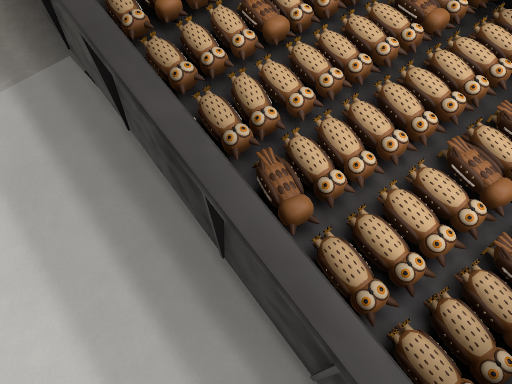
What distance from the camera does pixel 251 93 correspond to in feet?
1.177

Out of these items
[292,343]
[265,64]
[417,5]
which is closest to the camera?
[292,343]

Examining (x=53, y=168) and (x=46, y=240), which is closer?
(x=46, y=240)

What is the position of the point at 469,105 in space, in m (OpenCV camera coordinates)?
(0.182, -0.074, 0.370)

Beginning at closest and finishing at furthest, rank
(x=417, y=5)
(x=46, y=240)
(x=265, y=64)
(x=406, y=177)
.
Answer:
(x=46, y=240)
(x=406, y=177)
(x=265, y=64)
(x=417, y=5)

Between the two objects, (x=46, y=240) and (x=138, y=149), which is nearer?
(x=46, y=240)

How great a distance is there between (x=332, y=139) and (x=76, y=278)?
0.715ft

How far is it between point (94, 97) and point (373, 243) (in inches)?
10.58

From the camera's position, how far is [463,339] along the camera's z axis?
276mm

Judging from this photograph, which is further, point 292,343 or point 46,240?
point 46,240

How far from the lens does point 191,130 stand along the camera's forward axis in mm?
212

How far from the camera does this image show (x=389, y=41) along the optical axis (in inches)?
15.48

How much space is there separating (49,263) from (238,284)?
0.137m

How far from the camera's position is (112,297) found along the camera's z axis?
304 millimetres

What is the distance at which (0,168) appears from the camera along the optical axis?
34.8 centimetres

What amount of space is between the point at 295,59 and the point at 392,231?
178 mm

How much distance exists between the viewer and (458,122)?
0.383 m

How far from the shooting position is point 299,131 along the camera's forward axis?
1.216 feet

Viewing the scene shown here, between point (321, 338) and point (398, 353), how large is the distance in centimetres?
13.3

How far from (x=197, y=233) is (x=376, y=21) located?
0.879ft

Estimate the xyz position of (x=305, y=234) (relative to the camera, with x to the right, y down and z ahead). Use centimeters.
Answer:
(3.7, 3.2, 32.6)

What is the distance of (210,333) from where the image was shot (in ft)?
0.972

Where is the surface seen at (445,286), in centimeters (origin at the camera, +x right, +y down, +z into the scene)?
(13.6, 6.8, 31.2)
